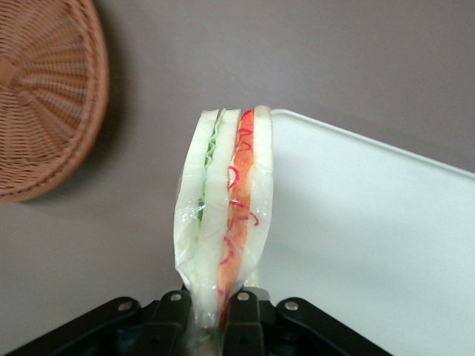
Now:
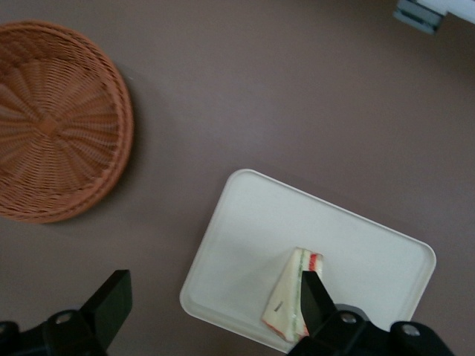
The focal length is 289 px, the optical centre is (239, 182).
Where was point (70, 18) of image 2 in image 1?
out of view
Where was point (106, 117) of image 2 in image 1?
[76, 53]
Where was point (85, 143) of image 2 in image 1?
[54, 93]
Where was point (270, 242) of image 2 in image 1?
[316, 213]
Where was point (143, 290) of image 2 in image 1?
[154, 280]
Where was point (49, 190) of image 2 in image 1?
[22, 160]
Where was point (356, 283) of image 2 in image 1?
[446, 265]
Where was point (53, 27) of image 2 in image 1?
out of view
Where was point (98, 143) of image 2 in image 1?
[71, 90]
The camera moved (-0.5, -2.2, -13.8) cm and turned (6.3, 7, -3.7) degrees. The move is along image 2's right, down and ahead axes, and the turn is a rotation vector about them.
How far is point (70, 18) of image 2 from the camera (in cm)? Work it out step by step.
In image 1: out of view, so can't triangulate
Depth by eye: about 46.3 cm
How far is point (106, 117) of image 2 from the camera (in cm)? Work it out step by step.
In image 1: (76, 53)
Lens distortion: small
Without the rotation = (76, 53) rotated by (-6.3, -7, 3.7) degrees = (43, 70)
Parallax in x = 43 - 106 = -63 px
Pixels from centre = 43 - 239 = -196 px
Depth = (focal length * move right - pixels from centre * move ahead) / parallax = (289 * (-0.5) - (-196) * (-13.8)) / (-63) = (-144.5 - 2704.8) / (-63) = -2849.3 / (-63) = 45.2 cm
